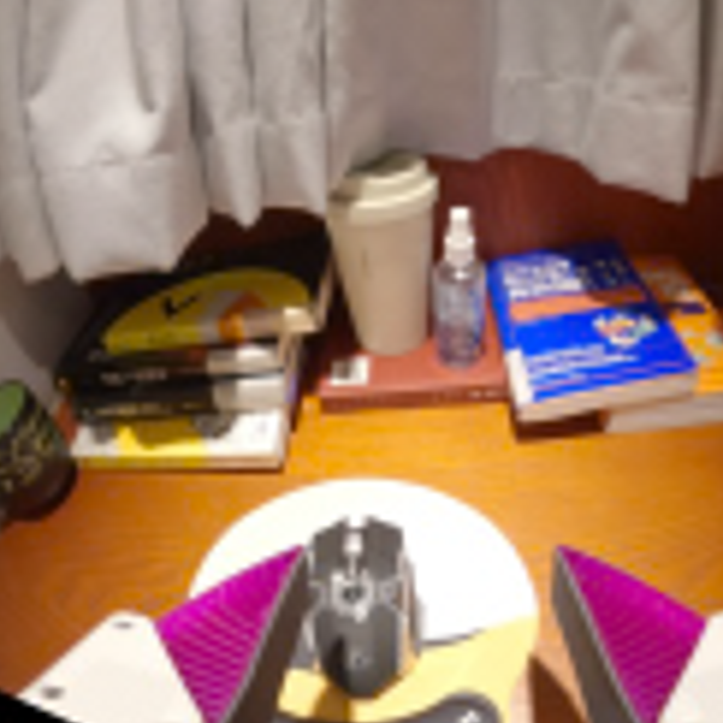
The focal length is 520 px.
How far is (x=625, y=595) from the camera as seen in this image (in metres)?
0.11

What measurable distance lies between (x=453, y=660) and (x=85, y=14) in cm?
44.6

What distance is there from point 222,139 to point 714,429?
17.10 inches

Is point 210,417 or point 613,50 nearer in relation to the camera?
point 613,50

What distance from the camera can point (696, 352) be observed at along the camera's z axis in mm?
382

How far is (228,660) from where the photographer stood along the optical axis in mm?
96

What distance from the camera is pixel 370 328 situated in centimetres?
44.8

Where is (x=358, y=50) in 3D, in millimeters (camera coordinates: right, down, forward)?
(-7, -195, 285)

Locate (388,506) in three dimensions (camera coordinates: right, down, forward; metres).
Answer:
(0.018, 0.104, 0.364)

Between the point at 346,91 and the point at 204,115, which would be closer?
the point at 204,115

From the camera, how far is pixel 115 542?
0.37 metres

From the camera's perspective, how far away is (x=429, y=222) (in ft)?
1.27

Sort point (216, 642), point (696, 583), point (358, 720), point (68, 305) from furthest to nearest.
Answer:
point (68, 305)
point (696, 583)
point (358, 720)
point (216, 642)

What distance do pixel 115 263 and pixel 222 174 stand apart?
8.6 cm

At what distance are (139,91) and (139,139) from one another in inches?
1.15

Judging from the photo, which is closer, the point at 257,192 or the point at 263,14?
the point at 263,14

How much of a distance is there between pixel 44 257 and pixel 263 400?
206 millimetres

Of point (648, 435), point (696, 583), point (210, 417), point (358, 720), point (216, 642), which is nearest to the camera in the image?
point (216, 642)

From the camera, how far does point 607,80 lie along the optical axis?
29.3 centimetres

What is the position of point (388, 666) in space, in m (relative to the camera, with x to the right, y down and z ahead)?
(0.010, 0.169, 0.252)

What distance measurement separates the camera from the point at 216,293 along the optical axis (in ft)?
1.50

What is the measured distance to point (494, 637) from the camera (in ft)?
0.90

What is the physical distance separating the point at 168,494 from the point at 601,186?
1.633ft
